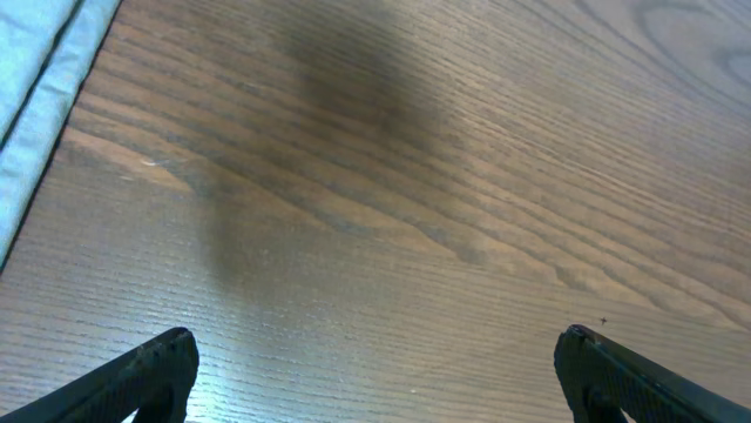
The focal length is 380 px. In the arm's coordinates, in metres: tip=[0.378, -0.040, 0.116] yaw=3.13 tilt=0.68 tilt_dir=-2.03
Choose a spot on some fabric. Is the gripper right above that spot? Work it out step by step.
Fabric: pixel (53, 31)
Spot straight below the gripper: (302, 302)
Gap right in the image ≈ -0.124 m
Gap up in the image ≈ 0.129 m
Image right, in the arm's axes = (cos(yaw), sin(yaw)) = (cos(3.13), sin(3.13)) = (-1.000, 0.012)
Image up, in the arm's axes = (-sin(yaw), cos(yaw)) = (-0.012, -1.000)
Move = gap right · image right + gap up · image up = -0.124 · (-1.000, 0.012) + 0.129 · (-0.012, -1.000) = (0.122, -0.130) m
New position = tip + move = (0.378, -0.040) + (0.122, -0.130) = (0.500, -0.170) m
Distance to move = √(0.122² + (-0.130)²) = 0.178 m
Lined up (within 0.02 m)? 0.178 ≥ 0.02, so no
